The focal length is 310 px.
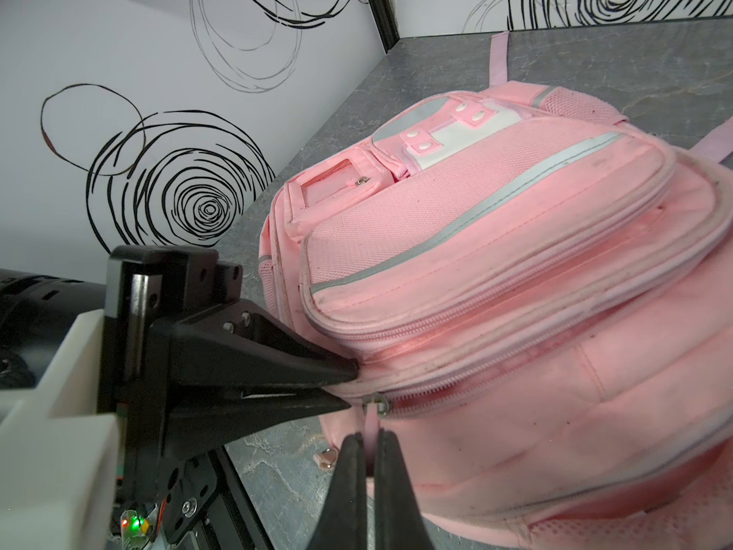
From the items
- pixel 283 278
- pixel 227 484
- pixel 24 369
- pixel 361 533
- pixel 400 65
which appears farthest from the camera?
pixel 400 65

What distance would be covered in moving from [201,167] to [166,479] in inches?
21.98

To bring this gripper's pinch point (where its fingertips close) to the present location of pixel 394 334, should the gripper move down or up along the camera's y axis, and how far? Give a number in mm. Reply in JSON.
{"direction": "up", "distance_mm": 22}

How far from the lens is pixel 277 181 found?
0.578m

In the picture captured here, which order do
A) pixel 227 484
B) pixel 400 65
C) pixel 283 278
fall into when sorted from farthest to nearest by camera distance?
pixel 400 65 > pixel 227 484 > pixel 283 278

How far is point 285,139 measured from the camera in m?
0.645

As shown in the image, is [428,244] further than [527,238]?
Yes

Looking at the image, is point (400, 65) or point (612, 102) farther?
point (400, 65)

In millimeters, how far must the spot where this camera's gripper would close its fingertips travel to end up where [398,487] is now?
27

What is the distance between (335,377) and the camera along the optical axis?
14.4 centimetres

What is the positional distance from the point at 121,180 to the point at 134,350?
51.3cm

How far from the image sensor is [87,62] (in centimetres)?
42.3

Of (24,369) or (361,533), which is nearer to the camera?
(361,533)

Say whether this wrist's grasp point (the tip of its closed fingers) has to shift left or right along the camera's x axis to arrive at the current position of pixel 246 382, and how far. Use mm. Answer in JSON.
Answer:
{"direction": "left", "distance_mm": 49}

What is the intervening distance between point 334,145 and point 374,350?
0.484 meters

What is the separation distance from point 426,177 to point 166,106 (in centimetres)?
49.6

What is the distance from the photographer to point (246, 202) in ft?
2.103

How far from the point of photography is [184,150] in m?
0.536

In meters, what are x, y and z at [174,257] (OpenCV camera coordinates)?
(-0.085, -0.007, 0.137)

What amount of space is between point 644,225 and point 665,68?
0.357 meters

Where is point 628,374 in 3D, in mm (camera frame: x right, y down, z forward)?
(112, 40, 131)

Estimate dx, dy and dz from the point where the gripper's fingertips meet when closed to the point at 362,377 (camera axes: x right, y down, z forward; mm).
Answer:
(-1, -2, 58)

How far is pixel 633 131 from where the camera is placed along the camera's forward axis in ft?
0.553

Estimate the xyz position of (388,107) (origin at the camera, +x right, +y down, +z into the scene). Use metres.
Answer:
(0.040, -0.281, 0.548)

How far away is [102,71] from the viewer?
43.6cm

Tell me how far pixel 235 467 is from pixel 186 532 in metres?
0.067

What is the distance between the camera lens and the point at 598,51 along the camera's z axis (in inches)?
15.95
